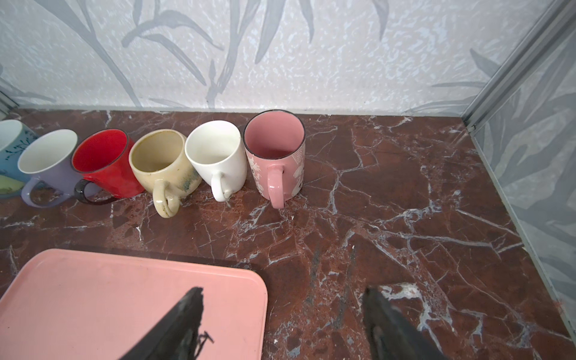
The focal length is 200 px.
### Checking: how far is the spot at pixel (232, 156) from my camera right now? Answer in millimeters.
286 millimeters.

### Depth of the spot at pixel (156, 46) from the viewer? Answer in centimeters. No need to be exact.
42 centimeters.

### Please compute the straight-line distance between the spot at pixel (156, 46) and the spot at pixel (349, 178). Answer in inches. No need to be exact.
18 inches.

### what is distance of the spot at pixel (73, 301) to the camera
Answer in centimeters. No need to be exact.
29 centimeters.

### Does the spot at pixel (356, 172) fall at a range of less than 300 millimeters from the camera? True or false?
False.

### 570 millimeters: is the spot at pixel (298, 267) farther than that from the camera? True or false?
False.

